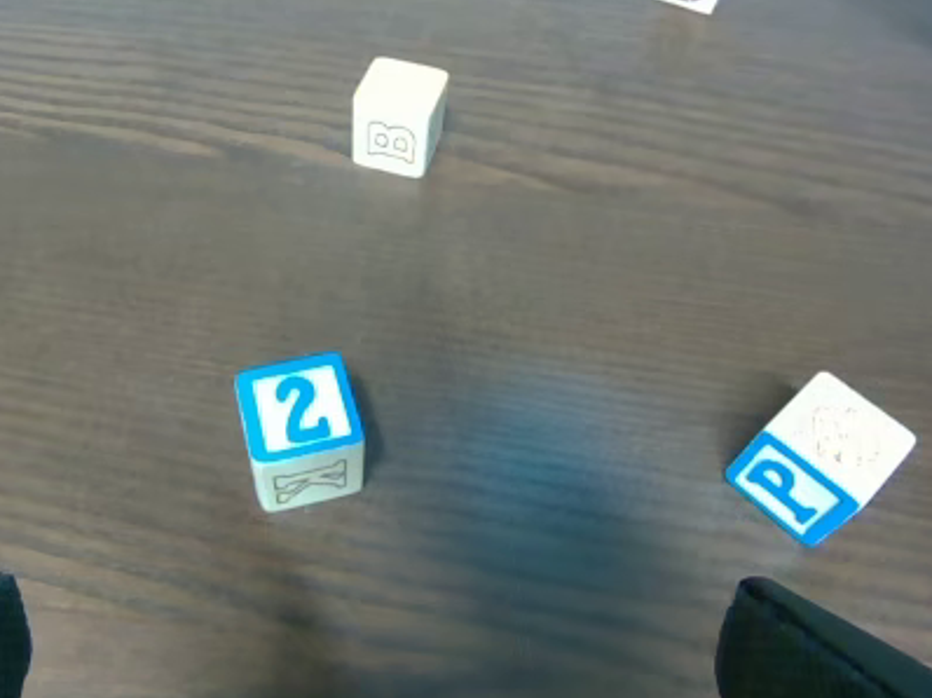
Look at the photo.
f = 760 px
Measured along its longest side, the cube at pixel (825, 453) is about 4.1 centimetres.
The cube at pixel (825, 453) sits 19.9 centimetres from the camera.
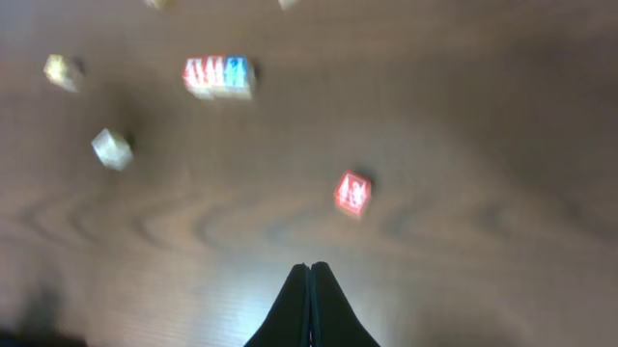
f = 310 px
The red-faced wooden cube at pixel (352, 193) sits 32.7 centimetres from the camera.
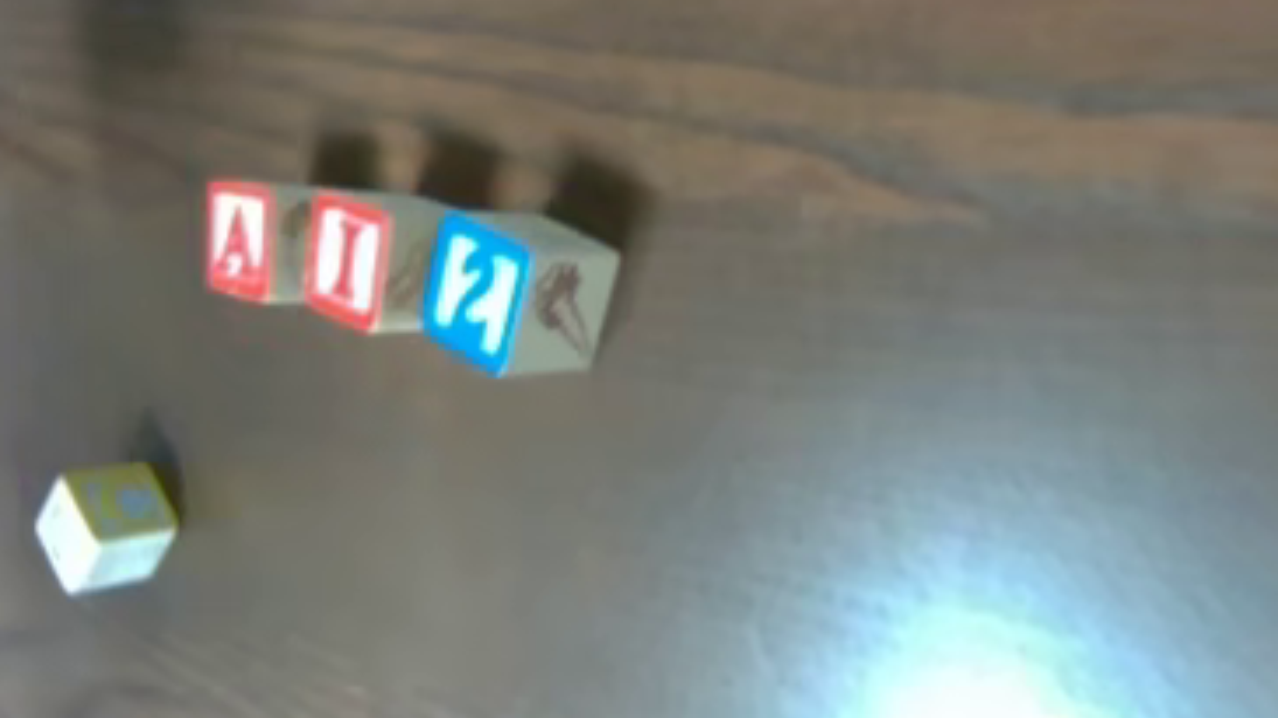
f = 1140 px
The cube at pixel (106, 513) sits 37.9 centimetres from the camera.
